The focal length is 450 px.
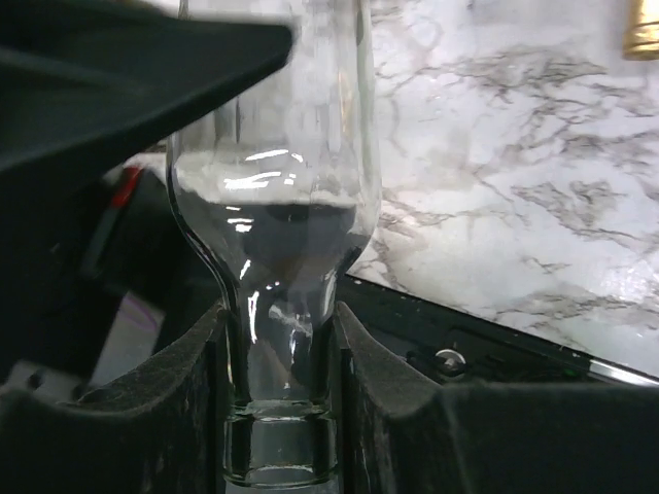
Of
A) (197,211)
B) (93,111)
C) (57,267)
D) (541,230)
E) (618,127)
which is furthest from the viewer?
(541,230)

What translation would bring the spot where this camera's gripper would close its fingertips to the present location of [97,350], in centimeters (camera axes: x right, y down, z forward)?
(-7.3, 1.9, 1.4)

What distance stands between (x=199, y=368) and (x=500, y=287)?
0.344 m

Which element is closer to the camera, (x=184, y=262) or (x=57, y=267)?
(x=57, y=267)

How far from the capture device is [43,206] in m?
0.096

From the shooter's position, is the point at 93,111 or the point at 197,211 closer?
the point at 93,111

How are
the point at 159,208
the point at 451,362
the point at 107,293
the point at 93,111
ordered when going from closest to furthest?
the point at 93,111 < the point at 107,293 < the point at 159,208 < the point at 451,362

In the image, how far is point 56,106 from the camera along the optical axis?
0.334 ft

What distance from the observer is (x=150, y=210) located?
181 mm

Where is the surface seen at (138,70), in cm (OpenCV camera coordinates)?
(-4.5, -4.2, 10.2)

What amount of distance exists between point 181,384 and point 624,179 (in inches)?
14.01

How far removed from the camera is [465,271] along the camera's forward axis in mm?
398

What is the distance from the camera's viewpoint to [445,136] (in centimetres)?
38.4

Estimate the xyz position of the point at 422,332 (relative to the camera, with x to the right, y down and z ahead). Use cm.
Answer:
(8.8, 8.2, 42.9)

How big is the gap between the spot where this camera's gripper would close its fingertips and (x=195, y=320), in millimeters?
62

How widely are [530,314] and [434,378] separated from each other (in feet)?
0.347

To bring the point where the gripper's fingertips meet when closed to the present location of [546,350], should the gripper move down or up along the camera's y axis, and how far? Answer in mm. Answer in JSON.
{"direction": "down", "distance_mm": 66}

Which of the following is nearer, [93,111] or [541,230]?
[93,111]

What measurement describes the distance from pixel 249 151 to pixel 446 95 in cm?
30.0

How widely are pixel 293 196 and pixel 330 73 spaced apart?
0.130 feet

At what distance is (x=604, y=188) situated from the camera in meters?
0.338

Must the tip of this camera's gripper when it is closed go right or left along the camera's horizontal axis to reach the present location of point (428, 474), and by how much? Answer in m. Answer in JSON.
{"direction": "right", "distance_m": 0.026}

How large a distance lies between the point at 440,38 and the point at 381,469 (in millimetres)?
377

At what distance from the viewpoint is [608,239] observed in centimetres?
34.3

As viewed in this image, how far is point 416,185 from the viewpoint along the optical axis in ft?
1.325

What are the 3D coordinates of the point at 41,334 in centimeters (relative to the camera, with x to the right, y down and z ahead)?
(-9.3, 2.8, 13.8)

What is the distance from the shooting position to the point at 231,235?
0.121 meters
